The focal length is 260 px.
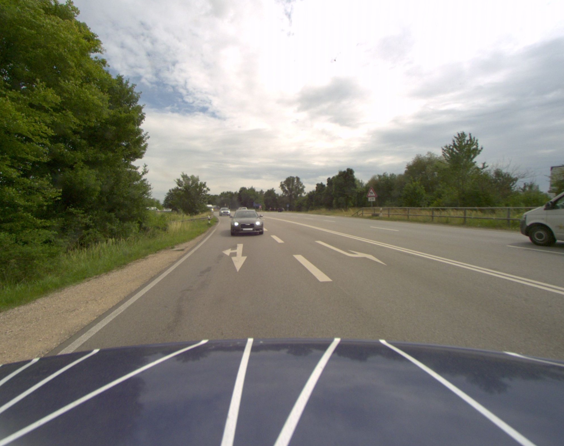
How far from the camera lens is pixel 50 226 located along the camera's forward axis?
7385 millimetres

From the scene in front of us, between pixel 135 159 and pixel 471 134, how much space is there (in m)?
33.1

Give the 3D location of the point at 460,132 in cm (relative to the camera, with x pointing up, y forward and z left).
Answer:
(1001, 3056, -1931)

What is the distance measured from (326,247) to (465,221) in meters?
12.1

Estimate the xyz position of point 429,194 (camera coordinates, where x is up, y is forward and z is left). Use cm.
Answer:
(478, 4471, -2337)

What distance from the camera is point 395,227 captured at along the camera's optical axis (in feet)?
60.3

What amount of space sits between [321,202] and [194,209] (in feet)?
126

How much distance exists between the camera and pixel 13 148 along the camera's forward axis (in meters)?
6.01

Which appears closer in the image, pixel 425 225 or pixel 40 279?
pixel 40 279

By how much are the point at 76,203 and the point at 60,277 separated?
5099 millimetres

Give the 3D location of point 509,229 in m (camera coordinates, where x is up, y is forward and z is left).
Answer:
(-0.30, 14.93, -11.61)

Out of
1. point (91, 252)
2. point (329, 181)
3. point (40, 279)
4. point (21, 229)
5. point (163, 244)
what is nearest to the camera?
point (40, 279)

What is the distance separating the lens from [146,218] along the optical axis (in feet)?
42.2

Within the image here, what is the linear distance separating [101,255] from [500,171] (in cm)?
4019

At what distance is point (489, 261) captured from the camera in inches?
307

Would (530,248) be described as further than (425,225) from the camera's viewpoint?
No

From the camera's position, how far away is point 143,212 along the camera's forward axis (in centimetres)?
1172

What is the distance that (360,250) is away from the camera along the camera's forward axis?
9863mm

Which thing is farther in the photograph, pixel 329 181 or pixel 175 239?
pixel 329 181

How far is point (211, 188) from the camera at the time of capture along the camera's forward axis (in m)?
42.9

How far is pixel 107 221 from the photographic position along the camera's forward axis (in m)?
10.9

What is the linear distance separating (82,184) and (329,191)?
53983 millimetres

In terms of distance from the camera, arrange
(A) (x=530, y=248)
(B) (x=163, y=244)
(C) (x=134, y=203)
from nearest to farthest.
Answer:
(A) (x=530, y=248), (C) (x=134, y=203), (B) (x=163, y=244)
